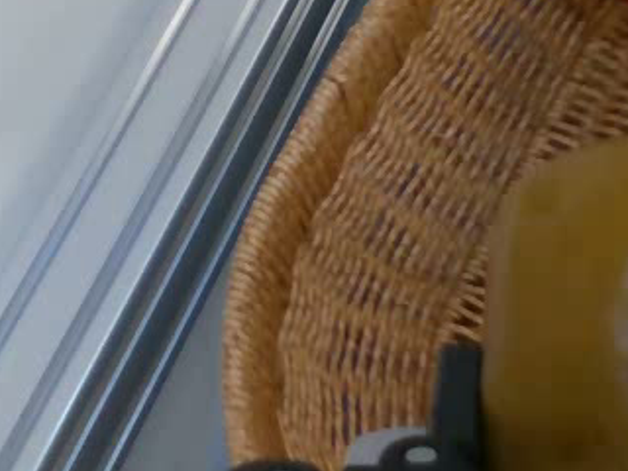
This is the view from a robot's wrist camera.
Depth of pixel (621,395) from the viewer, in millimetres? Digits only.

148

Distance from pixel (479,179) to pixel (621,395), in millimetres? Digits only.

260

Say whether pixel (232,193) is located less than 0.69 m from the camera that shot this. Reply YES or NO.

YES

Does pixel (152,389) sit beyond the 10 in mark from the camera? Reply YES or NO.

YES

